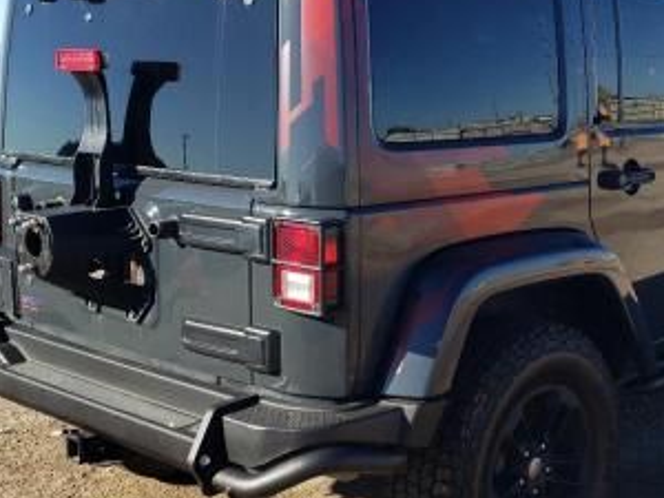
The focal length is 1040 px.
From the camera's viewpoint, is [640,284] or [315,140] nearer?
[315,140]

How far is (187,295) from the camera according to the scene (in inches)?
122

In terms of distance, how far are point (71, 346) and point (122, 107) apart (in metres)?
0.82

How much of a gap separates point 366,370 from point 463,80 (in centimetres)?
91

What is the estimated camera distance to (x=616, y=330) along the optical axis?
3.53 meters

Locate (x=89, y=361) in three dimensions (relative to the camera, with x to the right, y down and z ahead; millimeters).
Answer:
(-758, 358, 3447)

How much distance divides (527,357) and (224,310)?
0.89 m

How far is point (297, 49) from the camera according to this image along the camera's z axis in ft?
9.03

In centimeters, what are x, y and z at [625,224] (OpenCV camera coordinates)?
(102, -9, 355)

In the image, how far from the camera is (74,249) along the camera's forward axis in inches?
124

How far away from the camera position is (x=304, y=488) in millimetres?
4138

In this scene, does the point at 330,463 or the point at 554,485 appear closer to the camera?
the point at 330,463

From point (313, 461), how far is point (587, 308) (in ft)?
4.19

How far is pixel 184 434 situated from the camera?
9.69ft

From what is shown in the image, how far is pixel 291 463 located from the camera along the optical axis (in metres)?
2.72

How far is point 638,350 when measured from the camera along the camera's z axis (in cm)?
353

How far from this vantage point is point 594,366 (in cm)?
327

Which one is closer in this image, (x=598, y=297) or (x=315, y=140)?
(x=315, y=140)

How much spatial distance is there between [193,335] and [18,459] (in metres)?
1.85

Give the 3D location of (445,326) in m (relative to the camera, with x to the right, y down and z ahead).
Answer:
(0.31, 0.21, 2.81)

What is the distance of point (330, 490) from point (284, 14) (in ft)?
6.59
